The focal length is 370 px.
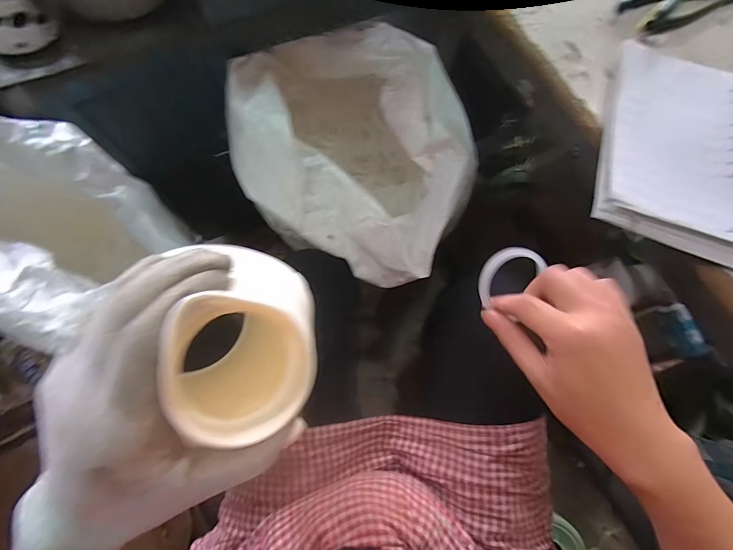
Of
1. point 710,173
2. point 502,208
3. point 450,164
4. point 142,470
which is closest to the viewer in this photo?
point 142,470

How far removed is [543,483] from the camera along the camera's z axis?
41.7cm

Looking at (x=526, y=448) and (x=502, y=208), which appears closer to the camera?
(x=526, y=448)

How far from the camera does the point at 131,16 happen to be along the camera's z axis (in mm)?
447

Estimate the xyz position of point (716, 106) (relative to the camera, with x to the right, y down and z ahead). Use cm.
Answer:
(36.9, -17.7, 38.8)

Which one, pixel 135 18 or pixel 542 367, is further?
pixel 135 18

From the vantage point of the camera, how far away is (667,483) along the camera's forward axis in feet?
0.76

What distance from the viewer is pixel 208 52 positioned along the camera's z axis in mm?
492

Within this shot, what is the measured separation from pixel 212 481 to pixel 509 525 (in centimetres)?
35.0

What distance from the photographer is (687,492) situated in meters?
0.23

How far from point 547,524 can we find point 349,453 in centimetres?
24.2

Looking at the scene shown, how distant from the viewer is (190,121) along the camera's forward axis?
1.875 ft

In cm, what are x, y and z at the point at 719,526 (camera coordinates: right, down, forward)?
(22.1, 15.7, 23.1)

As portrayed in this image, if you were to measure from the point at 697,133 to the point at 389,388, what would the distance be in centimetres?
68.6

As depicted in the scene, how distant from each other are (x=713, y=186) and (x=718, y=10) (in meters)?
0.26

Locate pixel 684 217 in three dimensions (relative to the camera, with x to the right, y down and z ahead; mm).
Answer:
(298, -54, 345)

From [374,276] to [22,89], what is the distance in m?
0.48

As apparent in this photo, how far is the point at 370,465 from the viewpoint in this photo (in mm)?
448

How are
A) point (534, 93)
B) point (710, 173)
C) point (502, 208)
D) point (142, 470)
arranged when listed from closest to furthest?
point (142, 470)
point (710, 173)
point (534, 93)
point (502, 208)

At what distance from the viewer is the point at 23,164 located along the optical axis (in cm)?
56.9

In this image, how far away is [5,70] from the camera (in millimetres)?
424

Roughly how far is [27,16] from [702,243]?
778 millimetres
